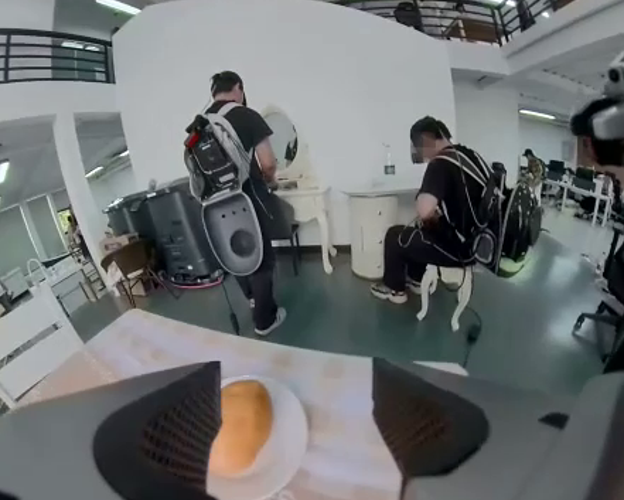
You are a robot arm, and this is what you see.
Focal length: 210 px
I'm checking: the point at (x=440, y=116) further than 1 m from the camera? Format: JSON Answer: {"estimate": true}
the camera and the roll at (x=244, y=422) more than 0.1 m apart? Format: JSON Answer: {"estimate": true}
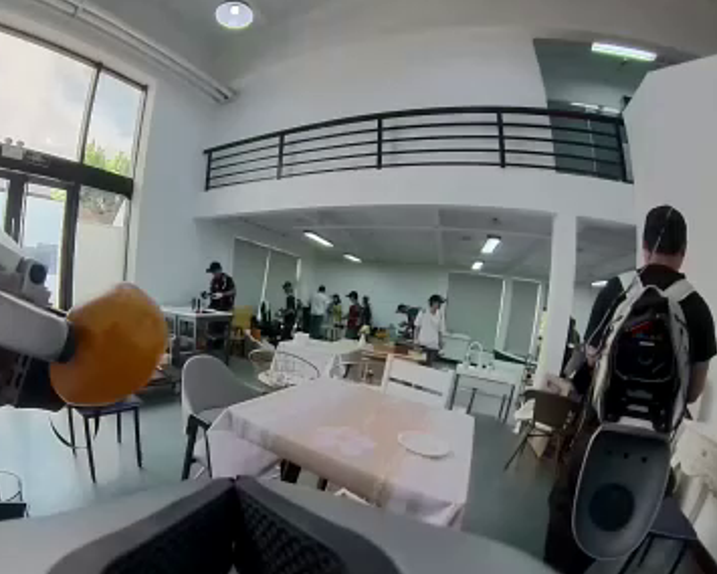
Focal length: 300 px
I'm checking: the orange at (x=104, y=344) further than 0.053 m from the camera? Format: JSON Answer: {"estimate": true}
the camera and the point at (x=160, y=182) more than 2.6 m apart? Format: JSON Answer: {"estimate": true}
